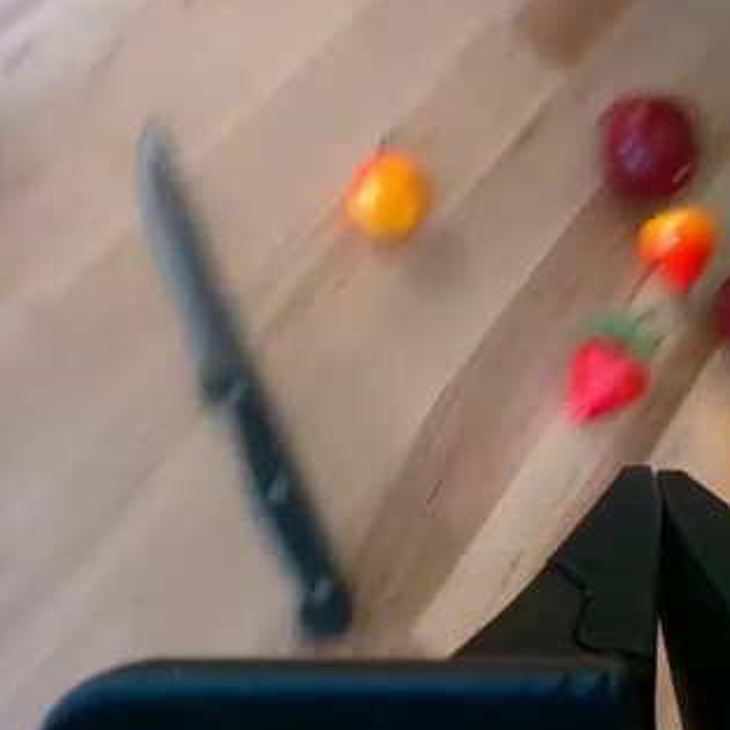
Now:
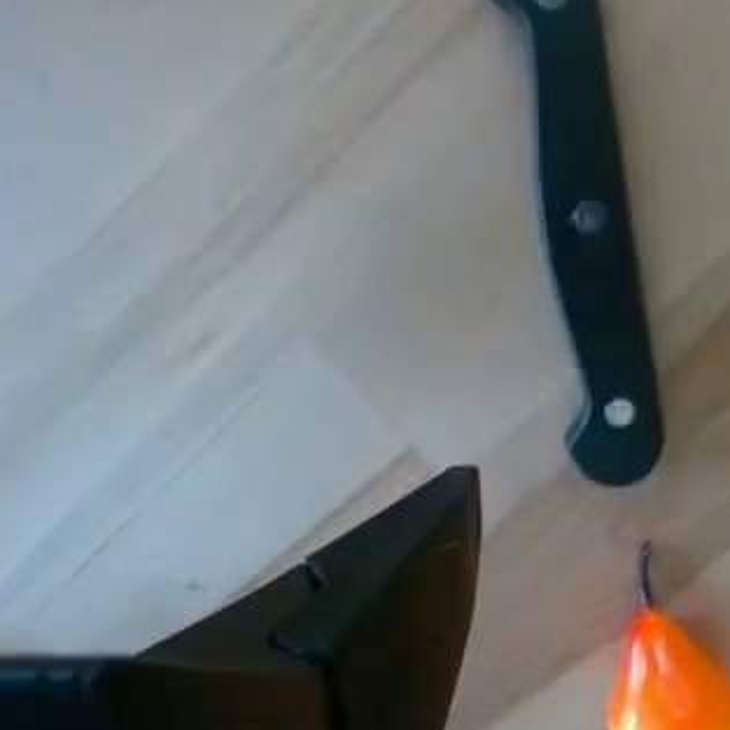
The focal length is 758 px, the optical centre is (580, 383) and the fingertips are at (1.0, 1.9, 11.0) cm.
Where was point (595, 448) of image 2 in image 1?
[317, 616]
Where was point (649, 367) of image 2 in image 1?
[336, 562]
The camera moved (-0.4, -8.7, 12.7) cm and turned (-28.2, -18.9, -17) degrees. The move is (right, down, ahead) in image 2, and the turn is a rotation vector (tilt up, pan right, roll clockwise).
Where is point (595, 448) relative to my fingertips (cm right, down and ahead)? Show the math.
In image 1: (317, 616)
Lens distortion: small
With the camera's turn undone = (317, 616) rotated by (28.2, 18.9, 17) degrees = (581, 188)
Disparity in y = 188 - 448 = -260 px
Pixels from centre = 188 - 383 = -195 px
Depth = (focal length * move down - pixels from centre * move ahead) / disparity = (758 * (-8.7) - (-195) * 12.7) / (-260) = (-6594.6 - (-2476.5)) / (-260) = -4118.1 / (-260) = 15.8 cm
Right of the camera = (x - centre x) * depth / focal length = (595 - 580) * 15.8 / 758 = 0.3 cm
Down from the camera = (y - centre y) * depth / focal length = (448 - 383) * 15.8 / 758 = 1.4 cm
Offset = (right, down, depth) - fingertips = (0.3, 1.4, 15.8) - (1.0, 1.9, 11.0) = (-0.7, -0.5, 4.8) cm
Between the fingers? no
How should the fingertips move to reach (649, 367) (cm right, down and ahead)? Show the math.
In image 1: (336, 562)
Lens distortion: small
With the camera's turn undone = (336, 562) rotated by (28.2, 18.9, 17) degrees = (609, 143)
Disparity in y = 143 - 367 = -224 px
Pixels from centre = 143 - 383 = -240 px
Depth = (focal length * move down - pixels from centre * move ahead) / disparity = (758 * (-8.7) - (-240) * 12.7) / (-224) = (-6594.6 - (-3048)) / (-224) = -3546.6 / (-224) = 15.8 cm
Right of the camera = (x - centre x) * depth / focal length = (649 - 580) * 15.8 / 758 = 1.4 cm
Down from the camera = (y - centre y) * depth / focal length = (367 - 383) * 15.8 / 758 = -0.3 cm
Offset = (right, down, depth) - fingertips = (1.4, -0.3, 15.8) - (1.0, 1.9, 11.0) = (0.4, -2.2, 4.8) cm
Between the fingers? no
